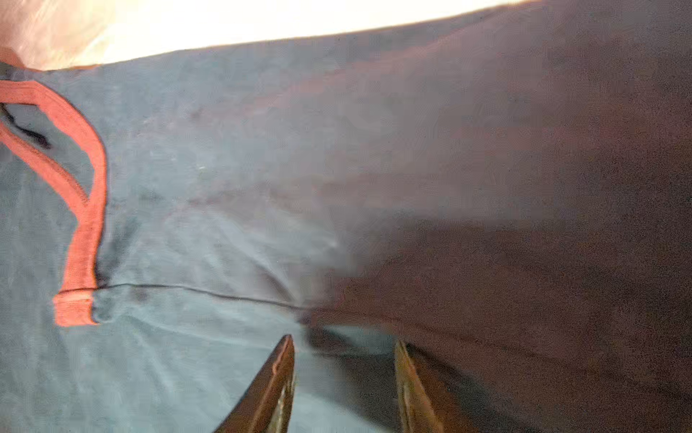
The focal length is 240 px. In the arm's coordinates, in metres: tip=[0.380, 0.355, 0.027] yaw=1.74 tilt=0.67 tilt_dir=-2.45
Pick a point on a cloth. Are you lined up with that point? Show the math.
Cloth: pixel (431, 182)
Where the gripper would land if lowered vertically: (345, 341)
Offset right in the image ~ 0.036 m
Offset up in the image ~ 0.061 m
Image right, in the arm's axes = (cos(yaw), sin(yaw)) = (cos(1.74), sin(1.74)) = (-0.168, 0.986)
Image up, in the arm's axes = (-sin(yaw), cos(yaw)) = (-0.986, -0.168)
Move = offset right * image right + offset up * image up = 0.036 * (-0.168, 0.986) + 0.061 * (-0.986, -0.168) = (-0.066, 0.025) m
New position = tip + move = (0.380, 0.355) + (-0.066, 0.025) = (0.314, 0.380) m
Length of the move = sqrt((-0.066)**2 + 0.025**2) = 0.071 m
Lined up (within 0.02 m)? 0.071 >= 0.02, so no
